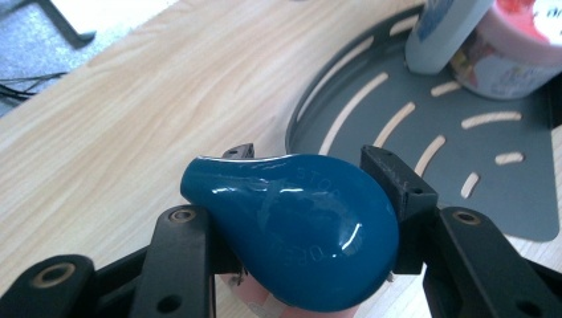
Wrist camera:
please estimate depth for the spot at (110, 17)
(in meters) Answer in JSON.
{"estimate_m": 1.150}
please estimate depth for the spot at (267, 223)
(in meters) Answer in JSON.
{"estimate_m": 0.075}
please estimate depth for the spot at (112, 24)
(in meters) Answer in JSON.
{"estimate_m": 1.138}
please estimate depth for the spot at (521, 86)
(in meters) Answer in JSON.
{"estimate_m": 0.244}
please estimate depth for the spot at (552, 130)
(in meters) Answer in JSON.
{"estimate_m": 0.251}
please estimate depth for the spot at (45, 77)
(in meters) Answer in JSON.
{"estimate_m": 1.060}
